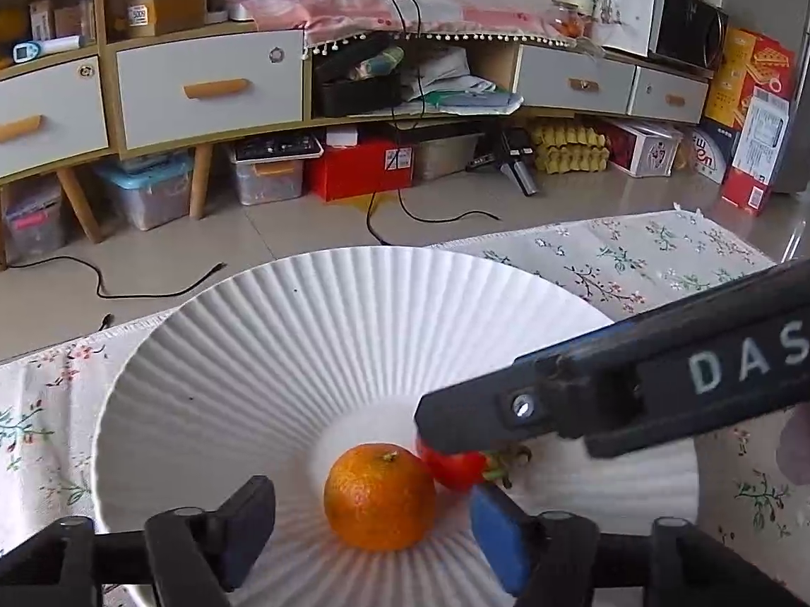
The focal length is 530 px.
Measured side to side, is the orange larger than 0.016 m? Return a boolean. true
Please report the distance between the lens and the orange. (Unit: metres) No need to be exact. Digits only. 0.15
